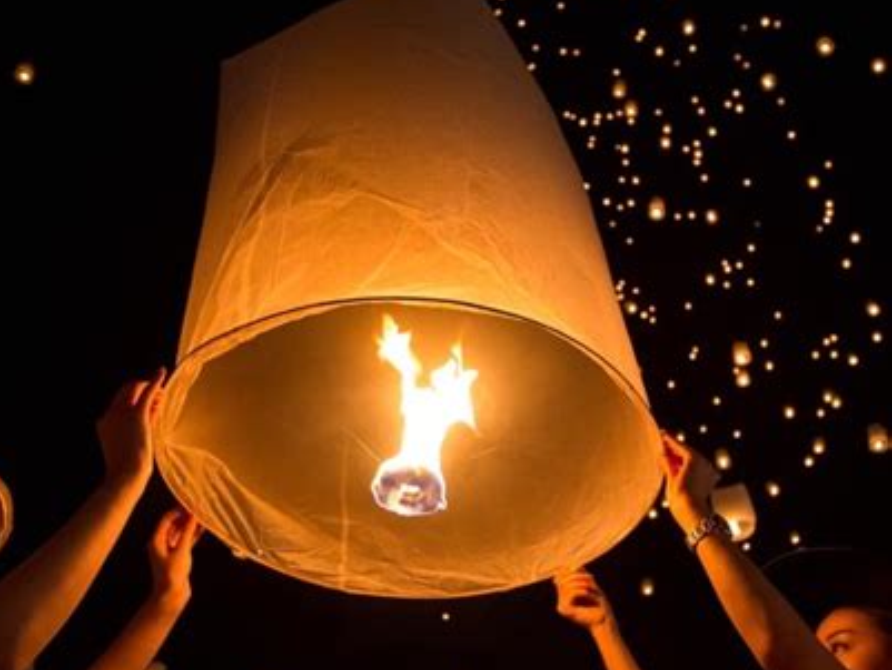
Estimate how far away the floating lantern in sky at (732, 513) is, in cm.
389.1
